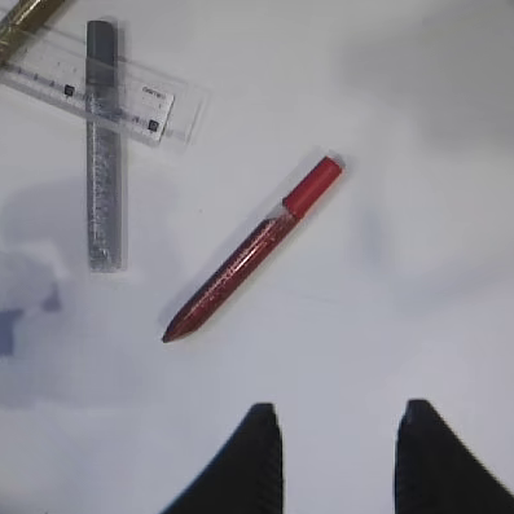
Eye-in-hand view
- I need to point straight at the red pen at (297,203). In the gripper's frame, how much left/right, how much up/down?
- 0.6 inches to the left, 0.8 inches down.
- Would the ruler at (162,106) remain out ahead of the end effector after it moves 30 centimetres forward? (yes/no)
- No.
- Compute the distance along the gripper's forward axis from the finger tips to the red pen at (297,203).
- 8.2 inches.
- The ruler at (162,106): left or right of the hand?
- Left.
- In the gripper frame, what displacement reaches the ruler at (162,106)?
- 3.3 inches to the left, 0.9 inches up, 9.3 inches forward.
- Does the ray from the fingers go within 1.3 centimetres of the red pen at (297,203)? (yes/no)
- No.
